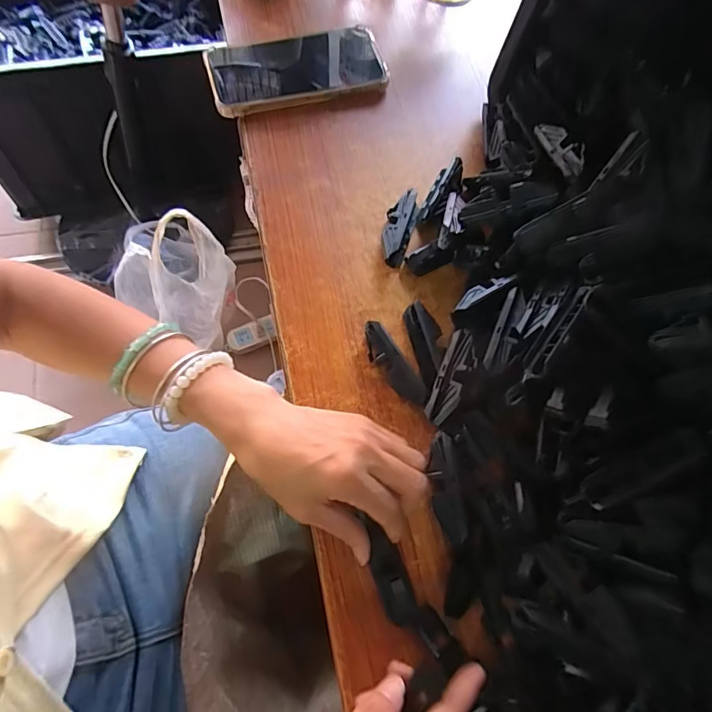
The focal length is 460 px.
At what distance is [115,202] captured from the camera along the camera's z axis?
1016 mm

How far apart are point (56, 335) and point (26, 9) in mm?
1051

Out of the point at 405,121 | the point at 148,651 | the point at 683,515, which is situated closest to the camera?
the point at 683,515

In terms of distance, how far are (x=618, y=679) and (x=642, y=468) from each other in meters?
0.125

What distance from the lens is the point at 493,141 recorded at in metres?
0.413

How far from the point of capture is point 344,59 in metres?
0.599

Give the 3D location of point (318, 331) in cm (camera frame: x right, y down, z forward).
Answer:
(-3.0, -1.9, 36.5)

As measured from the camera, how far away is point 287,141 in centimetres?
43.4

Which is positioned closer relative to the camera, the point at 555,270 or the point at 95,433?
the point at 555,270

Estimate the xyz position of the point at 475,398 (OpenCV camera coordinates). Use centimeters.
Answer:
(8.5, 3.0, 33.0)

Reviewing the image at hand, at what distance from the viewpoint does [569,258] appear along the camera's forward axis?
12.94 inches

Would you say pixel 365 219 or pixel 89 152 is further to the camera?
pixel 89 152

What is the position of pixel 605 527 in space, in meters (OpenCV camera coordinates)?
(0.154, 0.106, 0.284)

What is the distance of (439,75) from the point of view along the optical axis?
50.4 centimetres

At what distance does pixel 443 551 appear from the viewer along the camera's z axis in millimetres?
311

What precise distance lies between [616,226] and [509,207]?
7.7 centimetres

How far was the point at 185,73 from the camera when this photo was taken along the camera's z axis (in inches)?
32.00

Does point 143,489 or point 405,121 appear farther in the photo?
point 405,121

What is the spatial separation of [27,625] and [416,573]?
0.241 meters

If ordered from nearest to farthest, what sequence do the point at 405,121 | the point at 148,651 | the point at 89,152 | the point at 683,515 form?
the point at 683,515 → the point at 148,651 → the point at 405,121 → the point at 89,152

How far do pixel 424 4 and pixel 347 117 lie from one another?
0.699 feet

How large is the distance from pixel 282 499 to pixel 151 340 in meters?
0.136

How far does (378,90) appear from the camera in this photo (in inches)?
17.92
